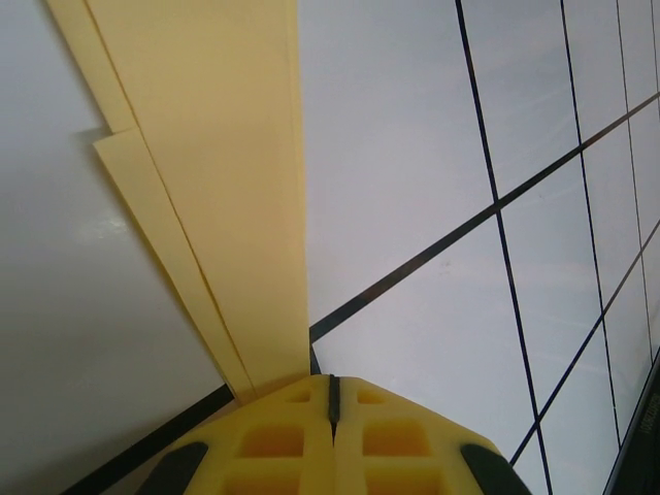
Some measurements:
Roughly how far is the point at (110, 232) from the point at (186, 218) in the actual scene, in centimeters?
1.3 cm
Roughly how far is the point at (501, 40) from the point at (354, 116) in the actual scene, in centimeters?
9.3 cm
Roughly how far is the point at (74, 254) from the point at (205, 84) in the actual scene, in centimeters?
3.8 cm
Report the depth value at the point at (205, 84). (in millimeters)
77 mm
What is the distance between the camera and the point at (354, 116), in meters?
0.105 m
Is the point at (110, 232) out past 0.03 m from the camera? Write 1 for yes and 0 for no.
1
